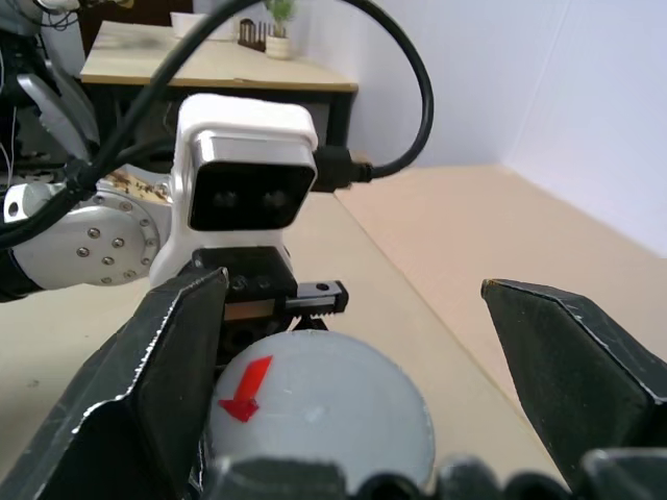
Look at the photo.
Operator: the depth at the lid located at <318, 411>?
Robot: 87 mm.
Operator: How far is it from the lid located at <318, 411> over to the surface at <615, 445>?
Robot: 52 mm.
Operator: The surface at <48, 216> — depth?
Robot: 163 mm.
Operator: Which would the camera see as farther away: the surface at <498, 327> or the surface at <534, 192>?
Robot: The surface at <534, 192>.
